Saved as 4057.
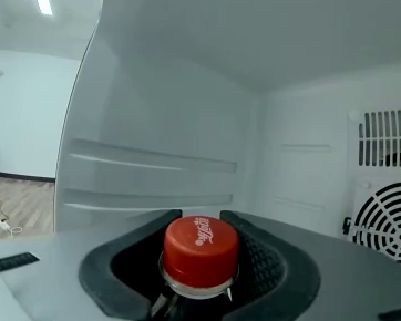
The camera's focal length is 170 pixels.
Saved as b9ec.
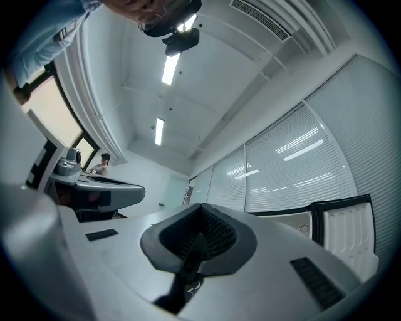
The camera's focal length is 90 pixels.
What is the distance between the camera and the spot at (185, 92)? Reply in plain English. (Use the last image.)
From where the picture was taken, the spot at (185, 92) is about 202.4 centimeters away.
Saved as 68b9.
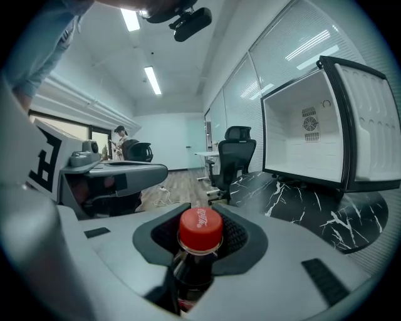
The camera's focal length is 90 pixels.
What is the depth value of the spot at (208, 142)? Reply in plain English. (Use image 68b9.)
The estimated depth of the spot at (208, 142) from the camera is 409.3 centimeters.
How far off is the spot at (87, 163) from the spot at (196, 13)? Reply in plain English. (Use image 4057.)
The distance separating the spot at (196, 13) and the spot at (87, 163) is roughly 13.9 centimeters.
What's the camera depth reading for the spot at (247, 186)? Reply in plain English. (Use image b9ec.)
In camera coordinates, the spot at (247, 186) has a depth of 116.3 centimeters.
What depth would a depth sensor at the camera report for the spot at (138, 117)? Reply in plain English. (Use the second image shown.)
The distance between the lens and the spot at (138, 117) is 291.7 centimeters.
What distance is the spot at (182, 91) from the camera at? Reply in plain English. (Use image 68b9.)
The camera sees the spot at (182, 91) at a depth of 344.8 centimeters.
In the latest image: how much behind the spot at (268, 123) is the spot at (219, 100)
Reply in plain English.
The distance from the camera to the spot at (219, 100) exceeds that to the spot at (268, 123) by 175.9 centimeters.
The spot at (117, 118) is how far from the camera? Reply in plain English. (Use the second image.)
The distance from the camera to the spot at (117, 118) is 222.2 centimeters.
